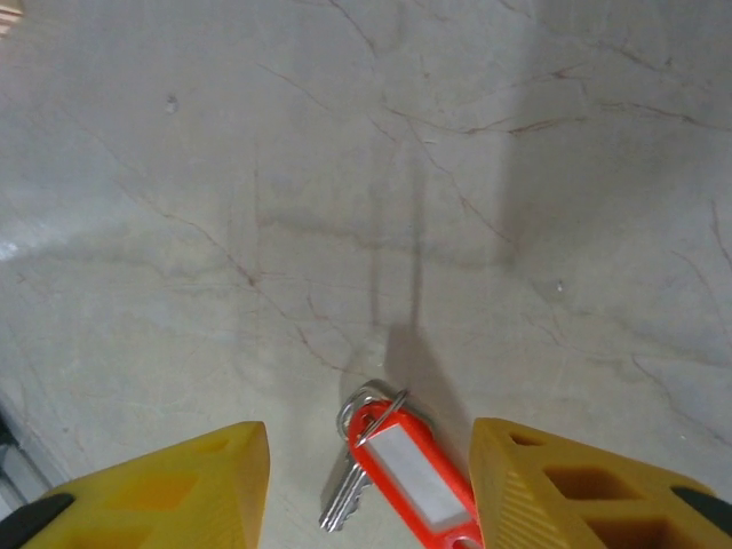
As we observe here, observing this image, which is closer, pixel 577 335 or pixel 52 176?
pixel 577 335

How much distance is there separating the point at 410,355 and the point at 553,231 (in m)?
0.043

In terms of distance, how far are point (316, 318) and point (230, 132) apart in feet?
0.177

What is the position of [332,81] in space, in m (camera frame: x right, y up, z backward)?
(-0.006, 0.044, -0.102)

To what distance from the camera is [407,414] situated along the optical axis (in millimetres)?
110

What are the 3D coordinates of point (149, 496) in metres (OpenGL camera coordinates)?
(-0.034, -0.036, -0.072)

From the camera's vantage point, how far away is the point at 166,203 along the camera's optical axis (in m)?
0.134

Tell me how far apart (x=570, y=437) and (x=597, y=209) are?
0.049 meters

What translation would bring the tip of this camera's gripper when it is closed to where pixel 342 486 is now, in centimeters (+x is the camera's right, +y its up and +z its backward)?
(-0.7, -2.5, -3.5)

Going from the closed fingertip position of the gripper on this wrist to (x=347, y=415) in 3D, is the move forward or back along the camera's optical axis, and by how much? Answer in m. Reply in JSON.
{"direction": "forward", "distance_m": 0.028}

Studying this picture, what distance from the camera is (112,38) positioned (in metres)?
0.129

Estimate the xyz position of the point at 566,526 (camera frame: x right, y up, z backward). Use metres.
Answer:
(0.025, -0.031, -0.055)

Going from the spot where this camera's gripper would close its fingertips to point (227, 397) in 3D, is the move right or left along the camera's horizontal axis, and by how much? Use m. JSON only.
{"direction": "left", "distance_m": 0.044}

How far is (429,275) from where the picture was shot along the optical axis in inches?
4.01

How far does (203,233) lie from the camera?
0.427 ft

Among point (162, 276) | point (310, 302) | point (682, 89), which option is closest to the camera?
point (682, 89)

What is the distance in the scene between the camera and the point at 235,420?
0.142 metres

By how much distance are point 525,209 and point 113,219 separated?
0.127m

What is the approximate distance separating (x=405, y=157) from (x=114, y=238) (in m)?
0.105

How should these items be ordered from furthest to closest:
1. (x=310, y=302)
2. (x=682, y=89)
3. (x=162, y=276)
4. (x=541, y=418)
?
(x=162, y=276)
(x=310, y=302)
(x=541, y=418)
(x=682, y=89)

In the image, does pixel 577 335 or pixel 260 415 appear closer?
pixel 577 335

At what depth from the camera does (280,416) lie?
13.2 cm

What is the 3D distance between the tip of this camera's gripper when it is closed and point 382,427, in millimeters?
20

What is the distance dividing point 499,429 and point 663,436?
0.113 ft

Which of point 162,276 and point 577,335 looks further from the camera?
point 162,276

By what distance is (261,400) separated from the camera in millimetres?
135

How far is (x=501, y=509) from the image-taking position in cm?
7.4
